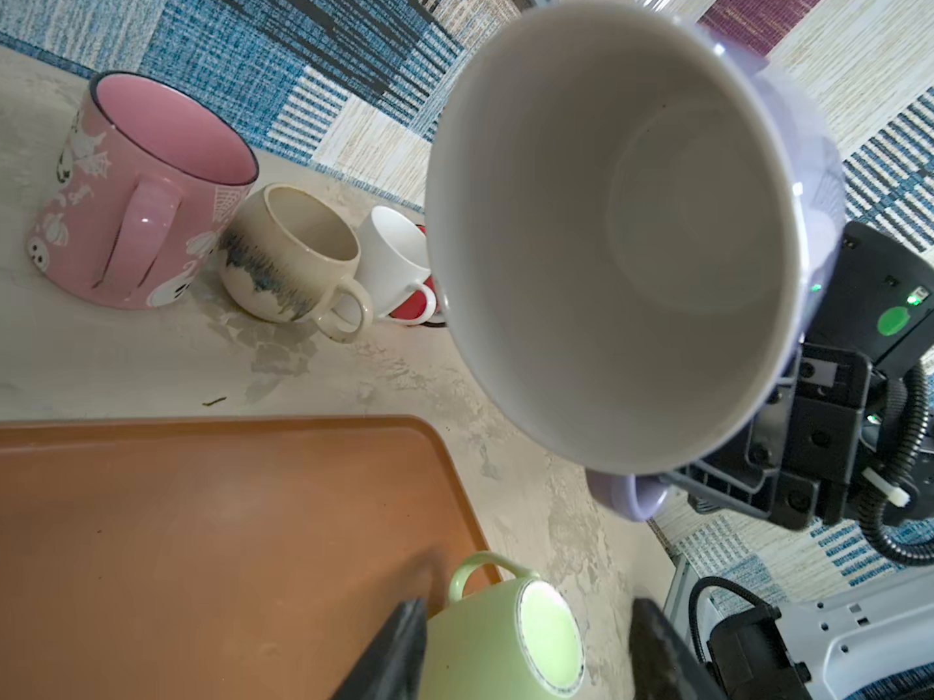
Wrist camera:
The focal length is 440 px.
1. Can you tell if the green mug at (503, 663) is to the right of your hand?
No
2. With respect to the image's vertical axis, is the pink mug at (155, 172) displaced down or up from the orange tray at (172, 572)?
Up
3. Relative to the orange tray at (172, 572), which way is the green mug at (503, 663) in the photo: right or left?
Right
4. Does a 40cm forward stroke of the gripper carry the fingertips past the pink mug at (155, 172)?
Yes
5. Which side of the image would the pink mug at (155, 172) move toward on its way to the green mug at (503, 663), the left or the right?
Right
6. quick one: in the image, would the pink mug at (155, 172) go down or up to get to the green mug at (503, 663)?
Down
